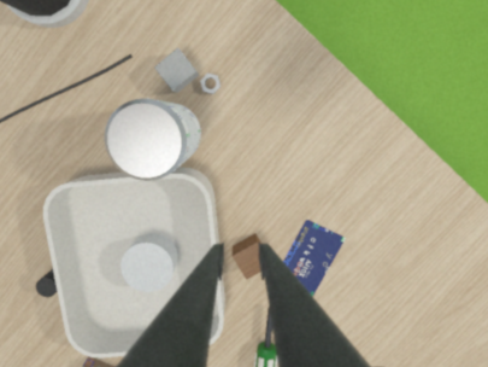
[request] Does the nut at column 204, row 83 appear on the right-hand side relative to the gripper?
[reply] Nope.
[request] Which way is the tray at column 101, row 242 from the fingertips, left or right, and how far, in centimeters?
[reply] left by 16.4
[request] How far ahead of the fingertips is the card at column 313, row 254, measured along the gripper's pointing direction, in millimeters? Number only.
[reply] 270
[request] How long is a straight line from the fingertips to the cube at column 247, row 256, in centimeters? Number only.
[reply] 25.3
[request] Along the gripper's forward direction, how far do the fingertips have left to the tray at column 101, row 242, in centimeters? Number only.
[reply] 26.5
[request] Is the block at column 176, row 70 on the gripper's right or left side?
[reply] left
